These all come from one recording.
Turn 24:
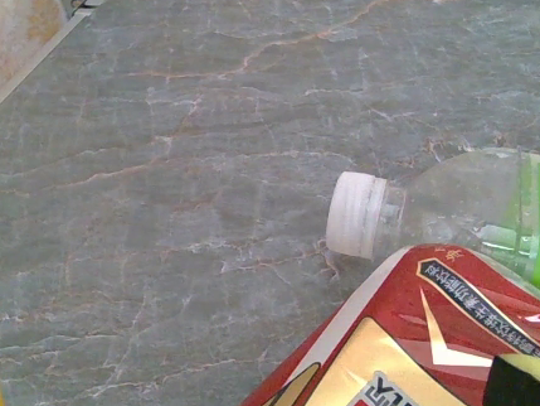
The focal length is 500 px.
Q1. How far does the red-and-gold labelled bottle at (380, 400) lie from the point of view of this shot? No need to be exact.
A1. 11 centimetres

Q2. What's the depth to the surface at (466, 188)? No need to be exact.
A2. 17 centimetres

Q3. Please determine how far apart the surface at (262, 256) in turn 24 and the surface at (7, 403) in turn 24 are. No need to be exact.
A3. 12 centimetres

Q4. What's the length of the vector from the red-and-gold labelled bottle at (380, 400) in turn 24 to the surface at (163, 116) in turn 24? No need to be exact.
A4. 22 centimetres

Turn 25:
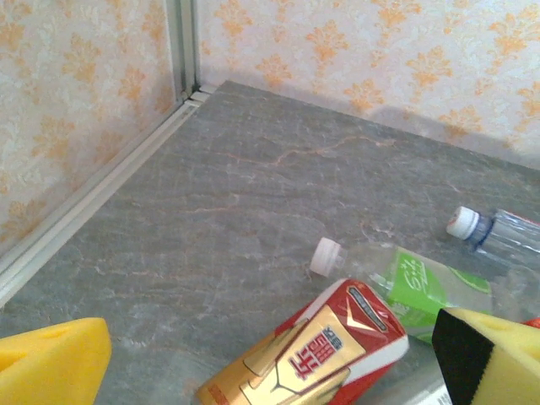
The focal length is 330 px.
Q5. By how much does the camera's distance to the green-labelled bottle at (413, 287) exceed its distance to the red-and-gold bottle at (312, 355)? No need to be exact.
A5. 5 centimetres

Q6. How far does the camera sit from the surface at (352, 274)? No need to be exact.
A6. 27 centimetres

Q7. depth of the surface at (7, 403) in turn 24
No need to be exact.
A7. 18 centimetres

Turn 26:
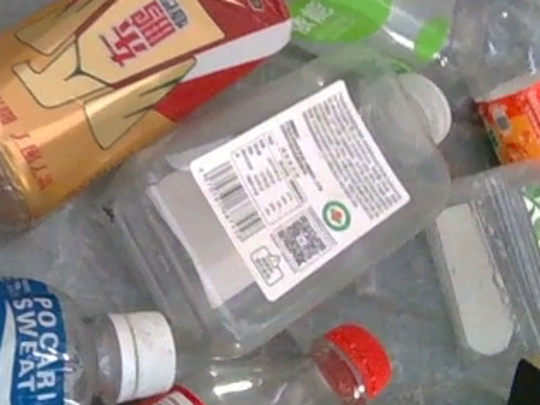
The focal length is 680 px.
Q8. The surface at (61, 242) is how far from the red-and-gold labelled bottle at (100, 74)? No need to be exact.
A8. 8 centimetres

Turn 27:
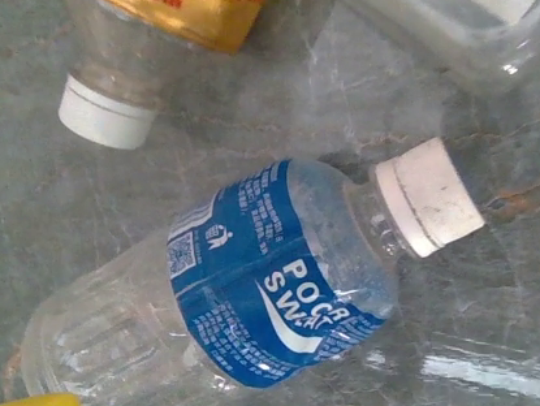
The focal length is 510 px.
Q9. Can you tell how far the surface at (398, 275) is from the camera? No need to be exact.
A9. 19 centimetres

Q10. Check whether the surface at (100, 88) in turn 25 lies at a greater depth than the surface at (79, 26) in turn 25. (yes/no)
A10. yes

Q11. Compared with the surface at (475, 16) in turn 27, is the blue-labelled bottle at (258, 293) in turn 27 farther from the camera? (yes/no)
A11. yes

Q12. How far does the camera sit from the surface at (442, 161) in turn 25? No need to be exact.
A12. 46 centimetres

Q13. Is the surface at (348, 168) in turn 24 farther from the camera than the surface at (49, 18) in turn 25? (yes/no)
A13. no

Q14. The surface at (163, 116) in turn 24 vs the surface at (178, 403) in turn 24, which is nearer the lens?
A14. the surface at (178, 403) in turn 24

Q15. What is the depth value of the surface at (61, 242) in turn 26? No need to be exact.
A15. 27 centimetres

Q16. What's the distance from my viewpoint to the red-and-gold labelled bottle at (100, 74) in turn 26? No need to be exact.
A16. 23 centimetres

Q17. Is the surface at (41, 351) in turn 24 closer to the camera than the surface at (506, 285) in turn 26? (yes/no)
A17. yes

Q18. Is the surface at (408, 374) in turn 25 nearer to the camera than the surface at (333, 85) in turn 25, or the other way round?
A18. the surface at (408, 374) in turn 25

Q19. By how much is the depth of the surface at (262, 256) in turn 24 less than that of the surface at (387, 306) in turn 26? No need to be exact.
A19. 13 centimetres

